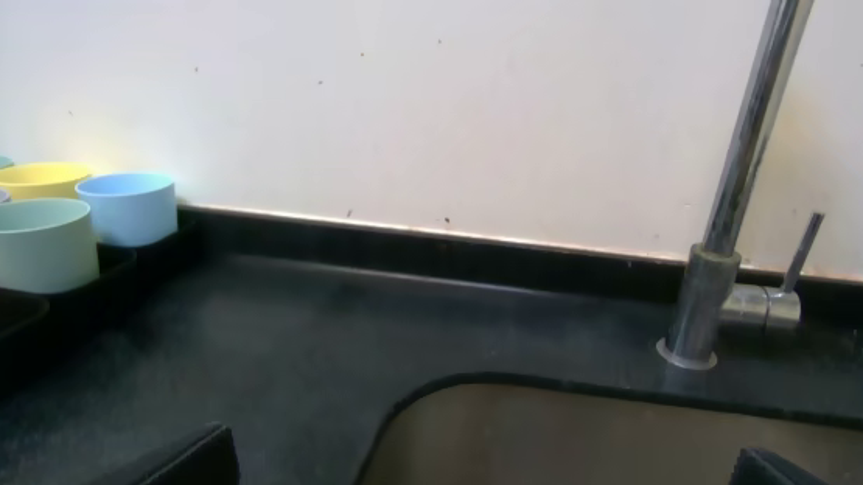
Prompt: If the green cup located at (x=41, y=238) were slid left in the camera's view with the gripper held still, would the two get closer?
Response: No

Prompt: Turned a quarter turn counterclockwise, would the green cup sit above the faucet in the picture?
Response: No

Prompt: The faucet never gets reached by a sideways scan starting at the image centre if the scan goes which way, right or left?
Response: Left

